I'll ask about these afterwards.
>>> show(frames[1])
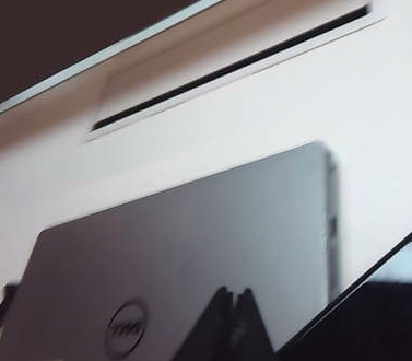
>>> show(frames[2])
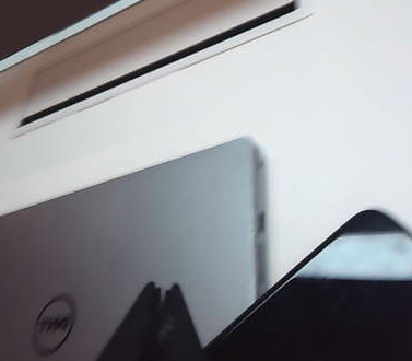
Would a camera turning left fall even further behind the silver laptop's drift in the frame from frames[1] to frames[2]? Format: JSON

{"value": "no"}

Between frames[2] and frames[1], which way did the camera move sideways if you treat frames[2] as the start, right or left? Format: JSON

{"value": "left"}

